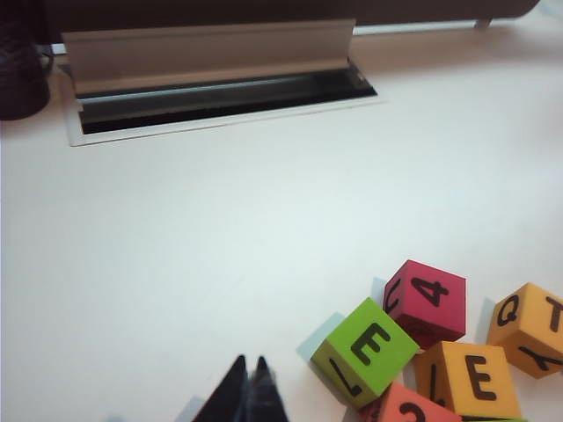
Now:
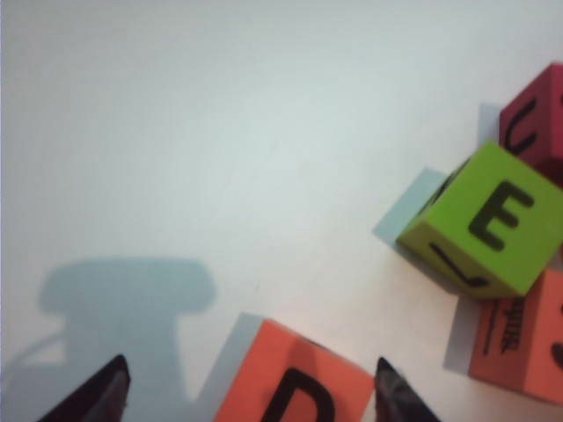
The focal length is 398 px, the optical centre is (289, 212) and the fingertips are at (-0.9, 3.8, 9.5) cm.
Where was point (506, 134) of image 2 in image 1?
[386, 299]
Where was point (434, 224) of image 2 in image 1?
[331, 342]
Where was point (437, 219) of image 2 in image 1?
[333, 339]
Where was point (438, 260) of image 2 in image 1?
[334, 373]
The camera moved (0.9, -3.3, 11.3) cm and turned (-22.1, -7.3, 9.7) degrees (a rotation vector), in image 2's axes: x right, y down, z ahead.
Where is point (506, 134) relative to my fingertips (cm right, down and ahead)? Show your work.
Same point in image 1: (386, 299)
Lens distortion: small
Without the rotation = (386, 299) rotated by (22.1, 7.3, -9.7) degrees = (443, 121)
Shift in x = 443 - 506 = -63 px
Pixels from centre = 443 - 289 = 154 px
Depth = (focal length * move right - pixels from centre * move ahead) / shift = (398 * 0.9 - 154 * 11.3) / (-63) = (358.2 - 1740.2) / (-63) = -1382 / (-63) = 21.9 cm
Right of the camera ≈ 11.8 cm
Down from the camera ≈ -4.2 cm
Offset = (right, down, depth) - fingertips = (11.8, -4.2, 21.9) - (-0.9, 3.8, 9.5) = (12.7, -8.0, 12.4) cm
If I closed now, would that point be between the fingertips? no
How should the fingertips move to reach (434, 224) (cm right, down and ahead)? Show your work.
Same point in image 1: (331, 342)
Lens distortion: small
Without the rotation = (331, 342) rotated by (22.1, 7.3, -9.7) degrees = (389, 173)
Shift in y = 173 - 224 = -51 px
Pixels from centre = 173 - 212 = -39 px
Depth = (focal length * move down - pixels from centre * move ahead) / shift = (398 * (-3.3) - (-39) * 11.3) / (-51) = (-1313.4 - (-440.7)) / (-51) = -872.7 / (-51) = 17.1 cm
Right of the camera = (x - centre x) * depth / focal length = (434 - 289) * 17.1 / 398 = 6.2 cm
Down from the camera = (y - centre y) * depth / focal length = (224 - 212) * 17.1 / 398 = 0.5 cm
Offset = (right, down, depth) - fingertips = (6.2, 0.5, 17.1) - (-0.9, 3.8, 9.5) = (7.1, -3.3, 7.6) cm
If I closed now, would that point be between the fingertips? no
